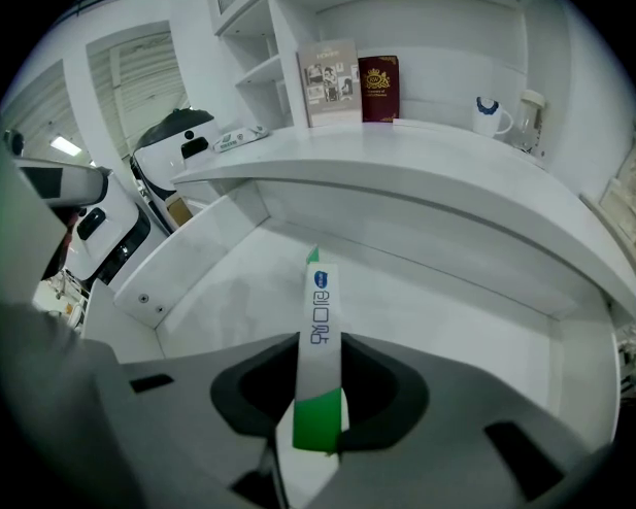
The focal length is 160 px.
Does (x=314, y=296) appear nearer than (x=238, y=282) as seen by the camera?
Yes

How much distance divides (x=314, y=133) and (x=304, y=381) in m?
0.337

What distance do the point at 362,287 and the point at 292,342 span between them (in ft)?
0.348

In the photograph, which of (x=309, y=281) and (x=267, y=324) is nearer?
(x=309, y=281)

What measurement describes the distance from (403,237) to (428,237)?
0.028 meters

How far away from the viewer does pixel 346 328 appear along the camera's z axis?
0.140m

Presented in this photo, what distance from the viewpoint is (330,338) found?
8.6cm

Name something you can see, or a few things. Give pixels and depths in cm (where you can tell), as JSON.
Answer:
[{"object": "white-and-green stick packet", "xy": [321, 344], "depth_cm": 8.4}, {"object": "books", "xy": [331, 83]}]

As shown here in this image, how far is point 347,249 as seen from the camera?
20.9cm

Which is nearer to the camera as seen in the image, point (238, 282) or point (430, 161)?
point (430, 161)

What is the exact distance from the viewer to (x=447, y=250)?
0.138m

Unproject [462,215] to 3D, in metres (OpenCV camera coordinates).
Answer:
(0.131, -0.036, 0.108)

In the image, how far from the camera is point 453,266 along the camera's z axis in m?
0.144

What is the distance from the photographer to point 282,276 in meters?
0.197

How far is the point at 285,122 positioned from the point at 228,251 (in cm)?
74.3

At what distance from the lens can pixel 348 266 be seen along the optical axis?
0.191m

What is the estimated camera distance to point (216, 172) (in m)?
0.177

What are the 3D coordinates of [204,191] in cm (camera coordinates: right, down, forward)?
(-21.8, -12.3, 25.1)
